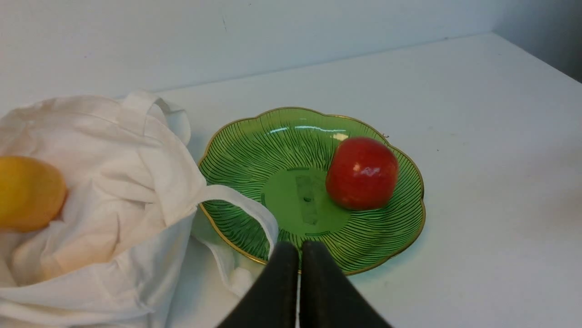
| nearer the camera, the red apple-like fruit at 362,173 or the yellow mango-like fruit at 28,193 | The yellow mango-like fruit |
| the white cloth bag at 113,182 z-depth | 17.2in |
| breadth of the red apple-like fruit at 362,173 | 2.8in |
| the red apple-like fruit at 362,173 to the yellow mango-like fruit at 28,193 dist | 11.7in |
